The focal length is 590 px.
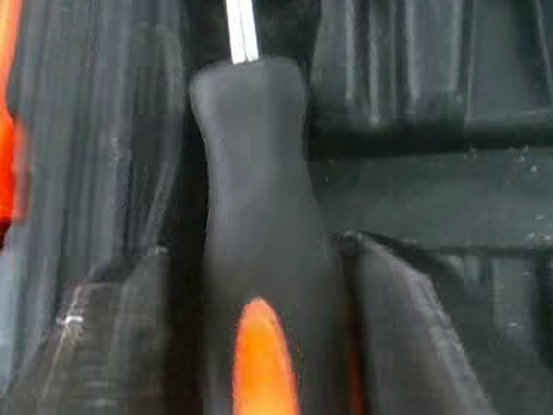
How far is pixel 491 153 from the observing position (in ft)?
0.347

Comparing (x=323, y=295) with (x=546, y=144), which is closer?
(x=323, y=295)

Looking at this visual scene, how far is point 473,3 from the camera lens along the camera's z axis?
0.106 meters

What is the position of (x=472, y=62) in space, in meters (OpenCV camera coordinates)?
(0.032, -0.024, 0.104)

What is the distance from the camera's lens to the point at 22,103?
0.108 m

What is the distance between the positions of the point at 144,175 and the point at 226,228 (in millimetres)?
23

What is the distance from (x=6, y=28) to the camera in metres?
0.113

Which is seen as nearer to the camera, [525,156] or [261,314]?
[261,314]

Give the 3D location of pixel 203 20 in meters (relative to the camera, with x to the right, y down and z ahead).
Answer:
(-0.014, -0.037, 0.114)

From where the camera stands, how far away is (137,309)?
2.86 inches

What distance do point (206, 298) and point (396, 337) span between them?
0.091 ft

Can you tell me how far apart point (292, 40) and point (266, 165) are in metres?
0.034

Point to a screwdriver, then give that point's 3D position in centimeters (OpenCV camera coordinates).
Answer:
[269,366], at (-0.1, 2.1, 7.7)

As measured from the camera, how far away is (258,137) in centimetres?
9.0

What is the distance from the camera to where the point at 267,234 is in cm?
8.3

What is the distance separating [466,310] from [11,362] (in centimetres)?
7.4

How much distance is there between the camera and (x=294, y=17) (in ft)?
0.365
